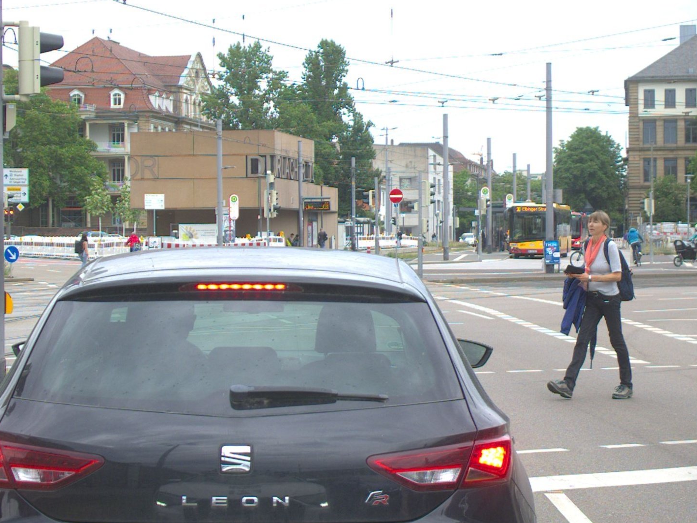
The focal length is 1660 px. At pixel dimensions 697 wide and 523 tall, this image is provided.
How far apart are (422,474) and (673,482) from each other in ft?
20.3

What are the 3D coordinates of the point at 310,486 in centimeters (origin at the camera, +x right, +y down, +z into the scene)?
(-10, 59, 434)

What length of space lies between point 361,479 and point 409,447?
0.53 feet

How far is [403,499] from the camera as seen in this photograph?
4.39m

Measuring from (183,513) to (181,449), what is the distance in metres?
0.16

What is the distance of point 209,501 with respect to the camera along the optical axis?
14.2 feet

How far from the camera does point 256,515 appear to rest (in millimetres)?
4281

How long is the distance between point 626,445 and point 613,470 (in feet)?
5.14

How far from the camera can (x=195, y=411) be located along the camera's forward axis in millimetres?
4347

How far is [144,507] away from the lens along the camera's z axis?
168 inches

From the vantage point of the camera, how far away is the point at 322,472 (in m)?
4.31

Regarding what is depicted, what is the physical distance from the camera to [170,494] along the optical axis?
4298mm

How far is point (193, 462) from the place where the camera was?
4273 mm

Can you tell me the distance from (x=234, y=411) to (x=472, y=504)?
694 mm

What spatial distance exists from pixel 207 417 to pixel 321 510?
0.39 metres

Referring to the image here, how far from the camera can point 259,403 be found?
4.34 meters

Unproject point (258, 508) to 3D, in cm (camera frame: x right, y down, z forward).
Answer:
(-24, 64, 434)

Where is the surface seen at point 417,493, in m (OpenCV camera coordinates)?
(0.18, 0.62, 4.43)
